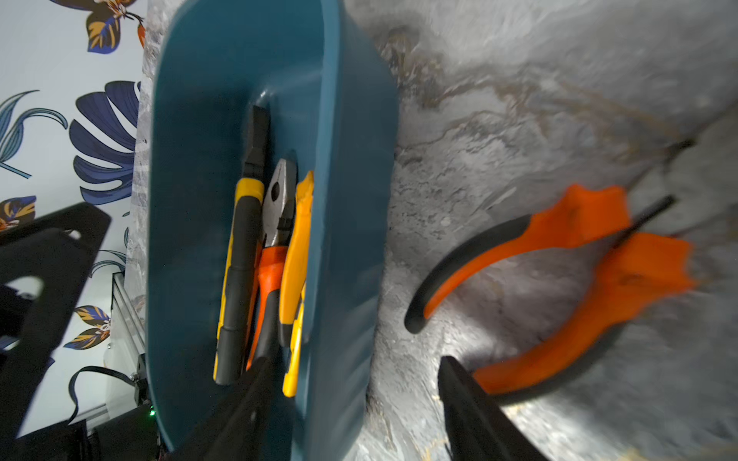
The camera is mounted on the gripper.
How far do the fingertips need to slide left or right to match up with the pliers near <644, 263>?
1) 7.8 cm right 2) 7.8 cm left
1
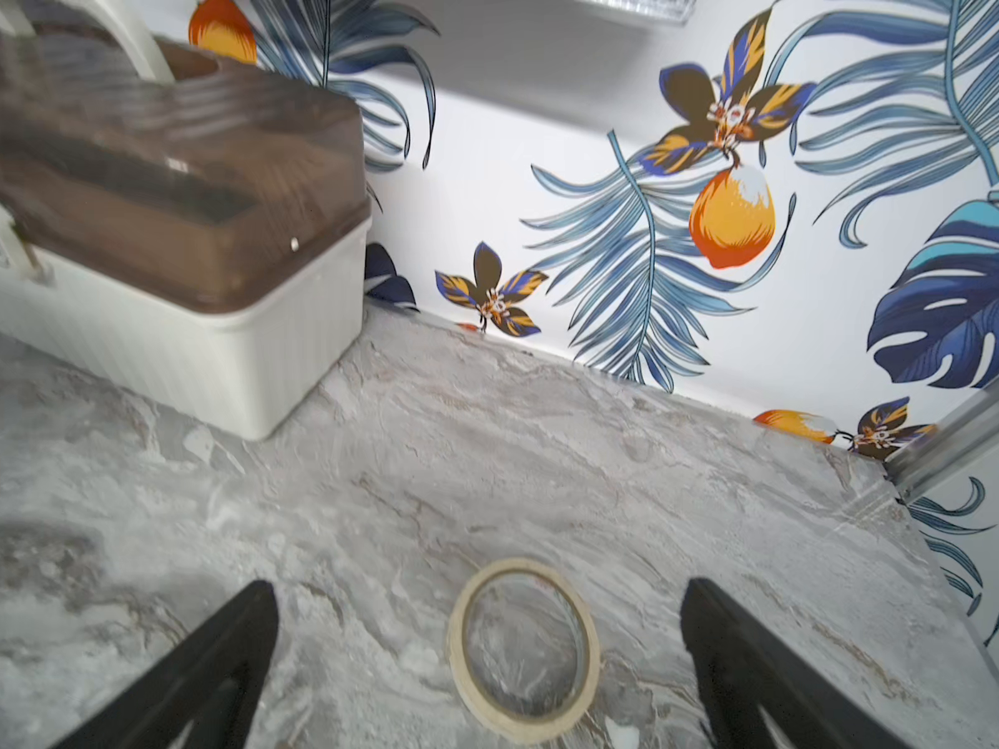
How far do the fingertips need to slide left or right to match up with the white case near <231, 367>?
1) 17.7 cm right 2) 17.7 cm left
2
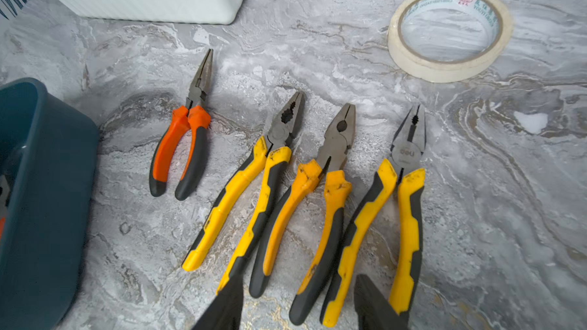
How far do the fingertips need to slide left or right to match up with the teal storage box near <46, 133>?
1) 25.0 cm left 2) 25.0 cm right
1
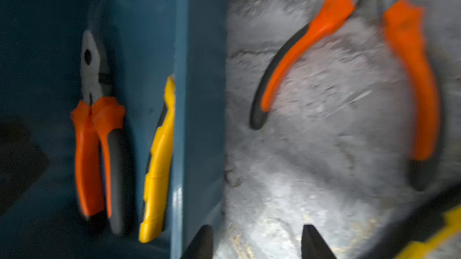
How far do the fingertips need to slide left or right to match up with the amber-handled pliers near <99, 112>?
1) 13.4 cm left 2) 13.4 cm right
1
